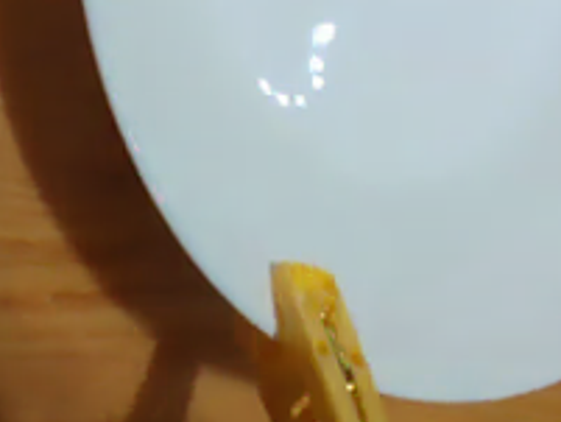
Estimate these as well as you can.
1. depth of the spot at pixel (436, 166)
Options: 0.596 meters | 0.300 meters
0.300 meters
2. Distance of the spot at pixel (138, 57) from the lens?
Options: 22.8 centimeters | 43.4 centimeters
22.8 centimeters
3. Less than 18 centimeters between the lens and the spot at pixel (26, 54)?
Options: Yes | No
No
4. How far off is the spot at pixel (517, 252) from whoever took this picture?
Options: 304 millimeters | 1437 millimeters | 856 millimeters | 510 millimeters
304 millimeters
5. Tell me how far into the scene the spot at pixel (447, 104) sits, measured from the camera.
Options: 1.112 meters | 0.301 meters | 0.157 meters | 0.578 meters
0.301 meters
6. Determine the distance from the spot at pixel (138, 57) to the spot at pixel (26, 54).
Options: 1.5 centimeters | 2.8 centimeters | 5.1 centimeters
2.8 centimeters
